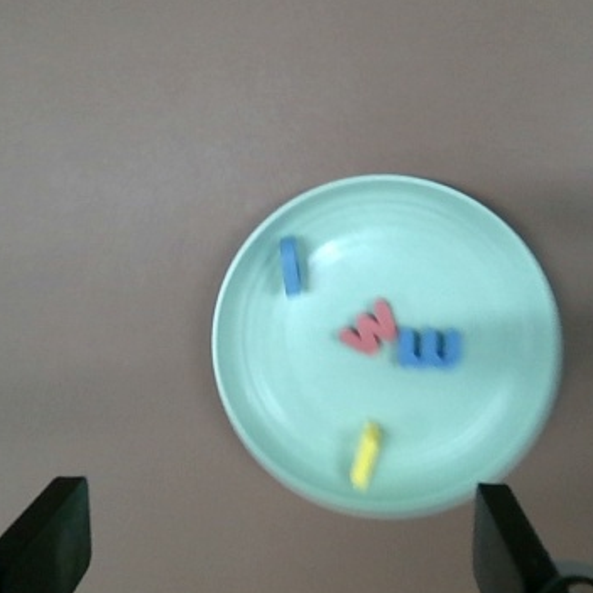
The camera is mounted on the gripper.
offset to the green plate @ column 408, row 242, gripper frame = 2.3 inches to the right / 2.2 inches up / 9.0 inches forward
